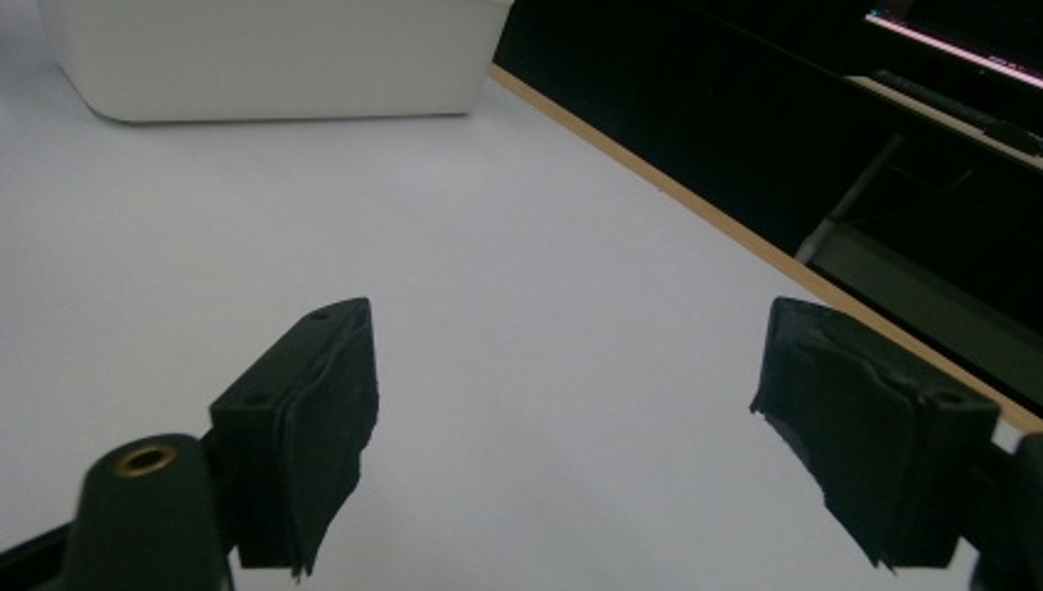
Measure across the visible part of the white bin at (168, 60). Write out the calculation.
True size ≈ 26.2 cm
Opposite edges: (60, 60), (490, 60)
Size in pixels = 490 − 60 = 430 px
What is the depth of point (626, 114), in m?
1.576
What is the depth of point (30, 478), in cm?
14.5
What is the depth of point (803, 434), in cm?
8.6
